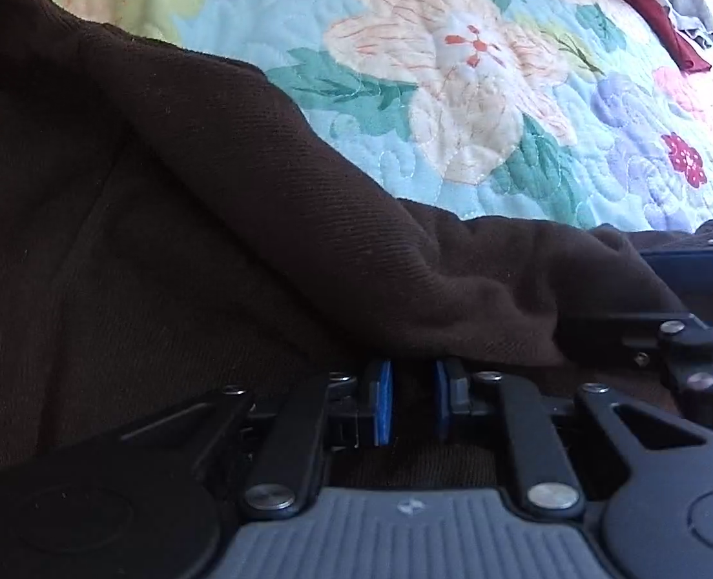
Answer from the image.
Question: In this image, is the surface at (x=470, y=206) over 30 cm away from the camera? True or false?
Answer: False.

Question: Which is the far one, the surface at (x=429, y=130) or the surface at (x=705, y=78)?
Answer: surface at (x=705, y=78)

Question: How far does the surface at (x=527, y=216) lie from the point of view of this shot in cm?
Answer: 20.8

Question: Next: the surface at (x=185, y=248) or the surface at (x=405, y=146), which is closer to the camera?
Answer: surface at (x=185, y=248)

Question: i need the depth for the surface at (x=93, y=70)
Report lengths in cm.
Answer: 11.7

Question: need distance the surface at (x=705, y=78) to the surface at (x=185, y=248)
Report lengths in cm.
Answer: 48.8

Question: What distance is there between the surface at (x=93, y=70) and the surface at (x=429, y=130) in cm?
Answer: 14.8

